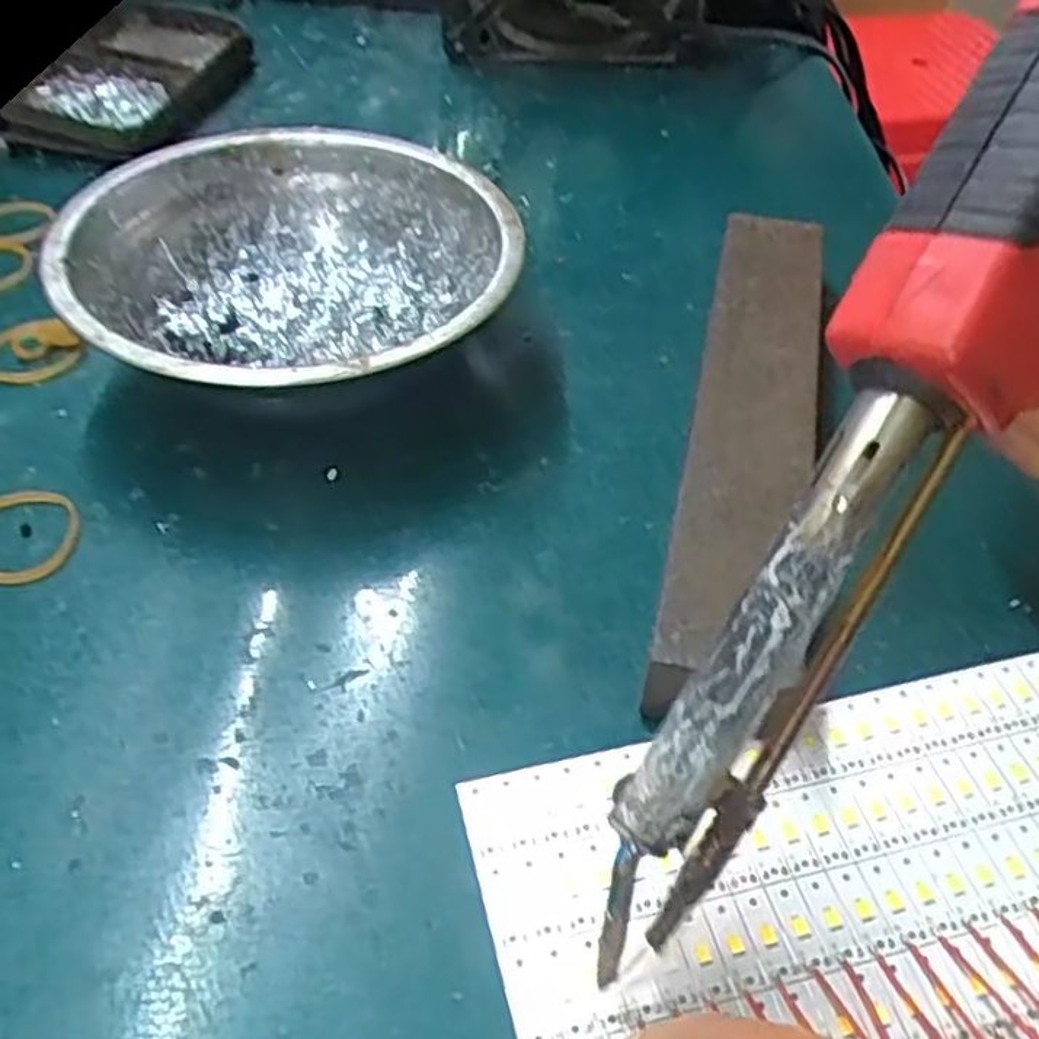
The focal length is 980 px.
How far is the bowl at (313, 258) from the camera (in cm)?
28.4
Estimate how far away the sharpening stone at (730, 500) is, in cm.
26.6
